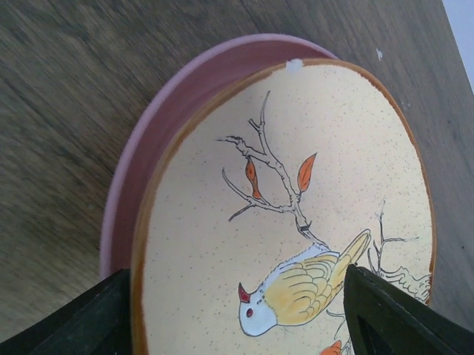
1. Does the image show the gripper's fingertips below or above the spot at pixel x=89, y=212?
below
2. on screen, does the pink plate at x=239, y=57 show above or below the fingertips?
above
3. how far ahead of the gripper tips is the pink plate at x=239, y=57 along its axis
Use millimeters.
around 74 mm
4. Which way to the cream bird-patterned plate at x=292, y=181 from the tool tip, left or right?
right
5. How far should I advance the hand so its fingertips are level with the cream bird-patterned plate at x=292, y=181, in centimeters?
around 5.3 cm
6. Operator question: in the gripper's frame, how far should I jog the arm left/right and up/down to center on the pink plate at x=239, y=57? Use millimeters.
1 mm left, 67 mm up
